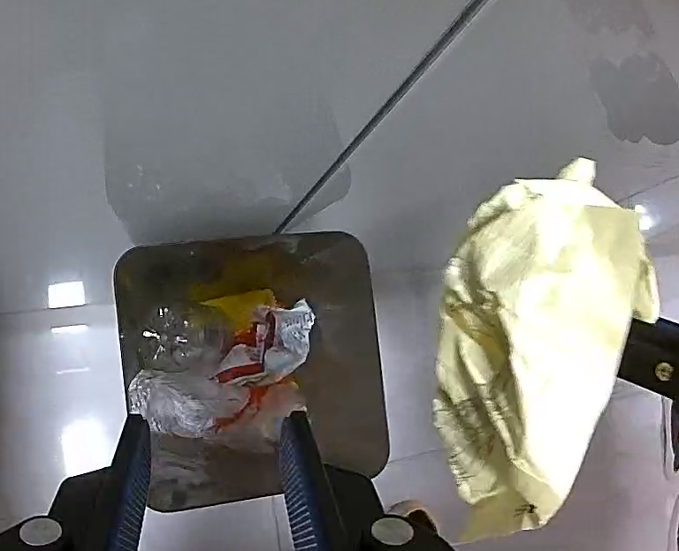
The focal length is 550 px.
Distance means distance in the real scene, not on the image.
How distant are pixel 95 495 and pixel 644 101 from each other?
298 millimetres

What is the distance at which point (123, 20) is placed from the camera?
13.5 centimetres

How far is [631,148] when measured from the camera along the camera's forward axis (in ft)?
1.075

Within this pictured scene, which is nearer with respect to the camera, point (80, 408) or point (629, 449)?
point (80, 408)

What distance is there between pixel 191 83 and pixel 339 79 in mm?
56

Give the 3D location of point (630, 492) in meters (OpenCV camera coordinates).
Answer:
(0.621, 0.420, 0.937)

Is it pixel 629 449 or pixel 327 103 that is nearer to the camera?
pixel 327 103

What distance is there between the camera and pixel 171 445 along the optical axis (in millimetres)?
353

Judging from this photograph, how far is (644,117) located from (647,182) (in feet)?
0.570

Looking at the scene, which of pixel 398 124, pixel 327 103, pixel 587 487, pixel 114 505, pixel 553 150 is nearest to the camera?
pixel 114 505

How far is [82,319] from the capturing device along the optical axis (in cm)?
64.2

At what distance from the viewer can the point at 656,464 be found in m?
0.985

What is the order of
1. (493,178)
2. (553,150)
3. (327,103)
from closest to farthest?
(327,103), (553,150), (493,178)

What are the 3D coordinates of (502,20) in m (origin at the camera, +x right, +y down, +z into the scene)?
(0.061, -0.088, 0.171)

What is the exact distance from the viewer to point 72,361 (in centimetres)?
62.5

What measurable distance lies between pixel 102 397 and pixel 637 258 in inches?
25.27

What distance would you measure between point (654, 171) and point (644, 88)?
18.7 centimetres

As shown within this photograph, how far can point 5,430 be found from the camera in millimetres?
574

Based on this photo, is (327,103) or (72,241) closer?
(327,103)

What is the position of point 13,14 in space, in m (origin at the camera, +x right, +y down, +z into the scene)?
(-0.084, -0.073, 0.116)

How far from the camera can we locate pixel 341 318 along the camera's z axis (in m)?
0.412

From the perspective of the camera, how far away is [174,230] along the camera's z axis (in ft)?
1.155

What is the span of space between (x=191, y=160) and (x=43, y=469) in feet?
1.781
